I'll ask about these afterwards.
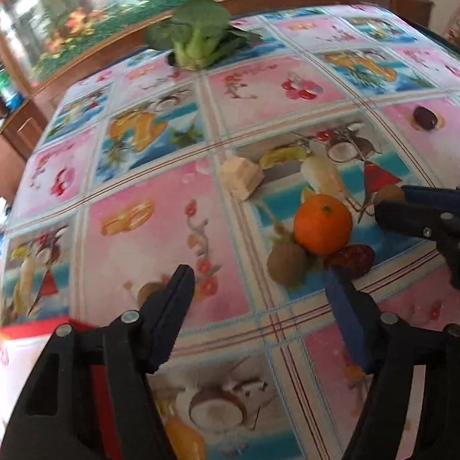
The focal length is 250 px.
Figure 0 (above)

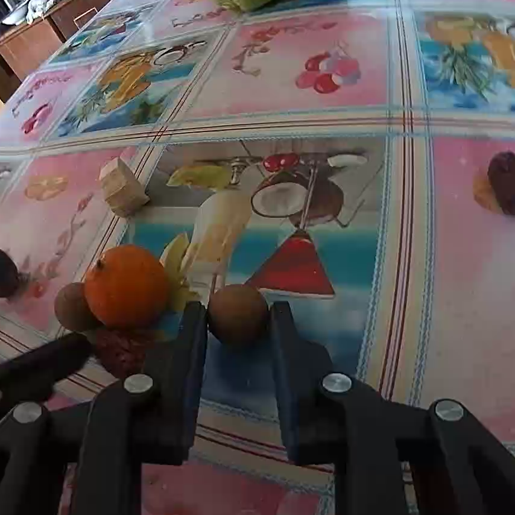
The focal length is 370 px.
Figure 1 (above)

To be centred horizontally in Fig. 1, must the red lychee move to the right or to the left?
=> right
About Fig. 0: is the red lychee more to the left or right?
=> right
